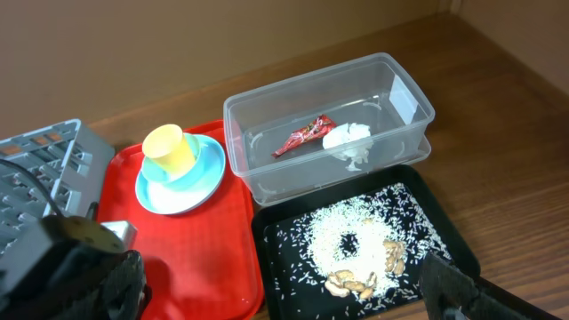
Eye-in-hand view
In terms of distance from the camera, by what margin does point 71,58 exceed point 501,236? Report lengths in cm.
22.1cm
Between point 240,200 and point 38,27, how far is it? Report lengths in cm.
52.5cm
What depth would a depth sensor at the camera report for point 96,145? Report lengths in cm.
60.6cm
